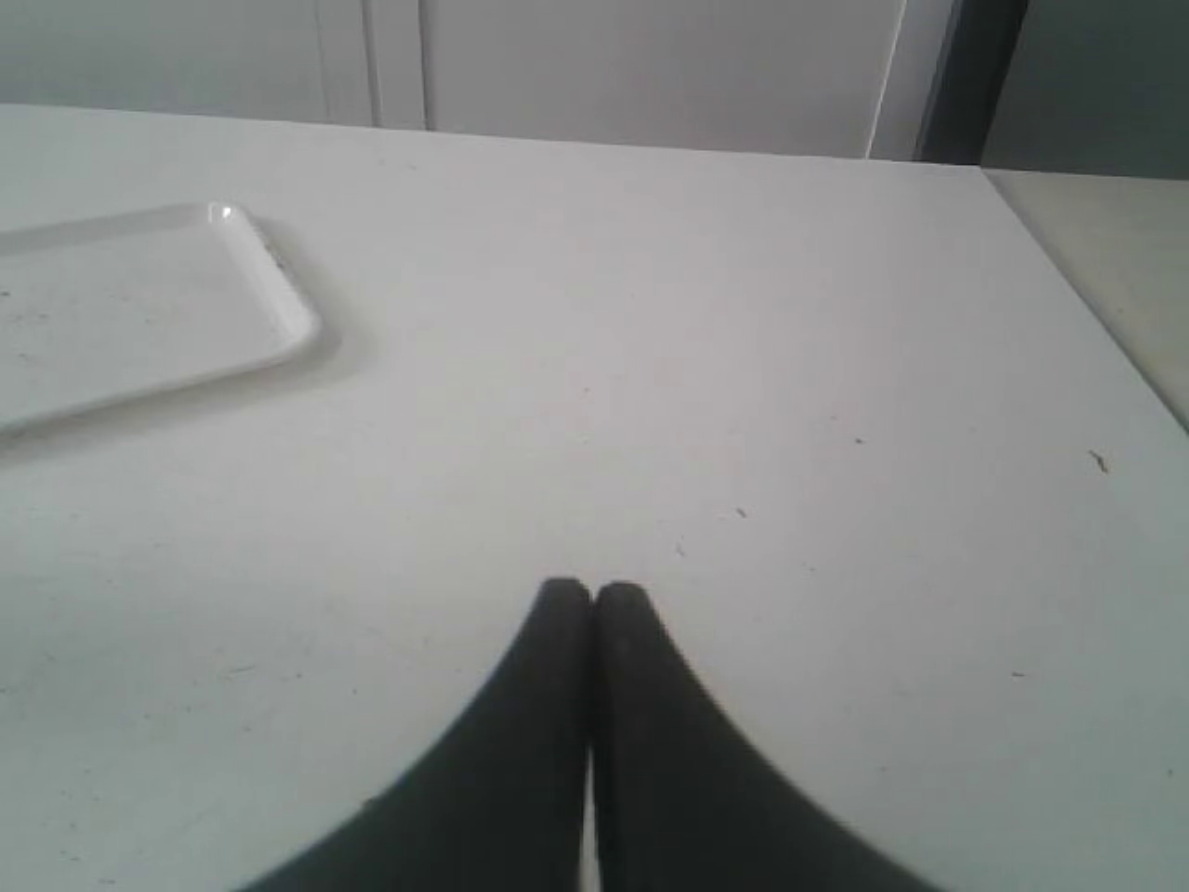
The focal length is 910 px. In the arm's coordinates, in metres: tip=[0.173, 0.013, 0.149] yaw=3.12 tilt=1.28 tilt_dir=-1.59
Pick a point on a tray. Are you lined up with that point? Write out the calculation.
Tray: pixel (130, 305)
Going straight down, the gripper lands: below the picture
Error right in the picture ≈ -0.233 m
Error up in the picture ≈ 0.332 m
Picture right, in the arm's axes = (cos(yaw), sin(yaw)) = (cos(3.12), sin(3.12)) = (-1.000, 0.022)
Picture up, in the arm's axes = (-sin(yaw), cos(yaw)) = (-0.022, -1.000)
Move = error right × picture right + error up × picture up = -0.233 × (-1.000, 0.022) + 0.332 × (-0.022, -1.000) = (0.226, -0.337) m
New position = tip + move = (0.173, 0.013) + (0.226, -0.337) = (0.399, -0.324) m
Length of the move = √(0.226² + (-0.337)²) = 0.406 m
Lined up (within 0.02 m)? 0.406 ≥ 0.02, so no
